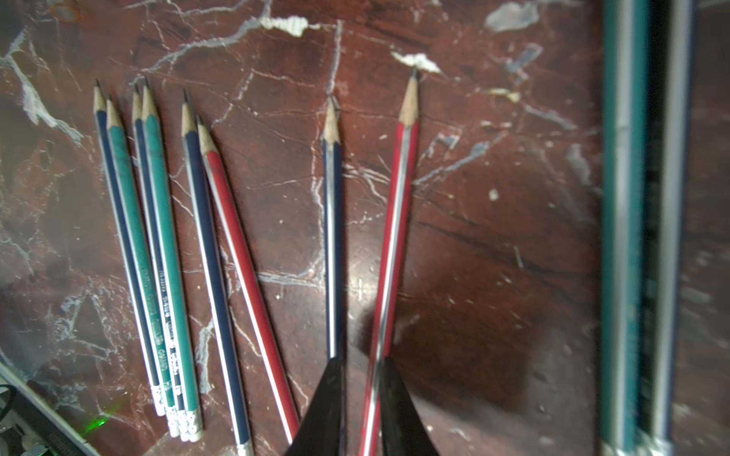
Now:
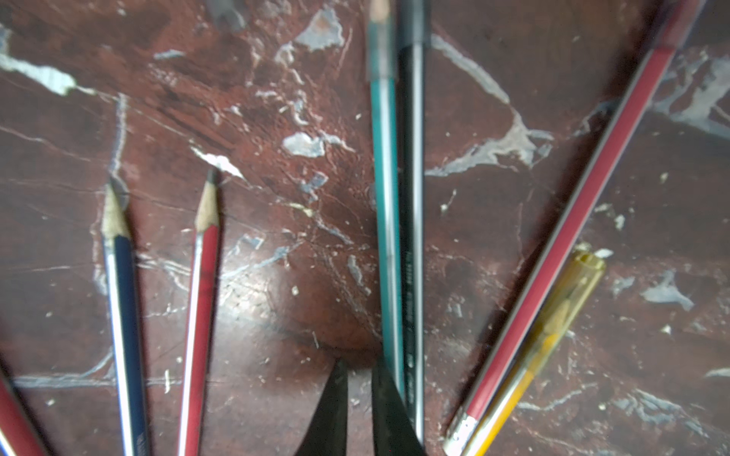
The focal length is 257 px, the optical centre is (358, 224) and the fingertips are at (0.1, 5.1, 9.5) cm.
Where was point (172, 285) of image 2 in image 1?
[369, 193]
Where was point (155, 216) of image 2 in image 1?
[359, 126]
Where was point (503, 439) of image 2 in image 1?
out of view
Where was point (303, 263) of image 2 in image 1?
[505, 161]
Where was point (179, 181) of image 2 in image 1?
[380, 88]
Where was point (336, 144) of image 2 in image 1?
[555, 3]
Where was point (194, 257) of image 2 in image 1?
[398, 156]
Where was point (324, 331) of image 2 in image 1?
[531, 246]
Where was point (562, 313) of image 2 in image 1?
out of view
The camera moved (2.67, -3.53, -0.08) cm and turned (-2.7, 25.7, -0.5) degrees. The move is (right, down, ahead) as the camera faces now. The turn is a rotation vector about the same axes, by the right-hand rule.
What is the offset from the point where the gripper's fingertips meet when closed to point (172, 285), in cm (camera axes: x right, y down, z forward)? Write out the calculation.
Same point in image 1: (369, 193)
Lens distortion: small
With the camera's turn undone = (369, 193) rotated by (2.7, -25.7, 0.5) degrees = (248, 177)
Parallax in y = 177 − 285 = -108 px
Pixels from centre = 177 − 224 = -47 px
Depth = (focal length × move down − pixels from centre × move ahead) / parallax = (257 × (-3.53) − (-47) × (-0.08)) / (-108) = (-907.21 − 3.76) / (-108) = -910.97 / (-108) = 8.4 cm
Right of the camera = (x − centre x) × depth / focal length = (172 − 358) × 8.4 / 257 = -6.1 cm
Down from the camera = (y − centre y) × depth / focal length = (285 − 224) × 8.4 / 257 = 2.0 cm
Offset = (right, down, depth) − fingertips = (-6.1, 2.0, 8.4) − (0.1, 5.1, 9.5) = (-6.2, -3.1, -1.1) cm
Is that point where the fingertips would close? no
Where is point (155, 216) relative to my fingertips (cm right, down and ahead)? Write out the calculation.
Same point in image 1: (359, 126)
Lens distortion: small
With the camera's turn undone = (359, 126) rotated by (2.7, -25.7, 0.5) degrees = (235, 100)
Parallax in y = 100 − 216 = -116 px
Pixels from centre = 100 − 224 = -124 px
Depth = (focal length × move down − pixels from centre × move ahead) / parallax = (257 × (-3.53) − (-124) × (-0.08)) / (-116) = (-907.21 − 9.92) / (-116) = -917.13 / (-116) = 7.9 cm
Right of the camera = (x − centre x) × depth / focal length = (155 − 358) × 7.9 / 257 = -6.2 cm
Down from the camera = (y − centre y) × depth / focal length = (216 − 224) × 7.9 / 257 = -0.2 cm
Offset = (right, down, depth) − fingertips = (-6.2, -0.2, 7.9) − (0.1, 5.1, 9.5) = (-6.3, -5.3, -1.6) cm
Is that point where the fingertips would close? no
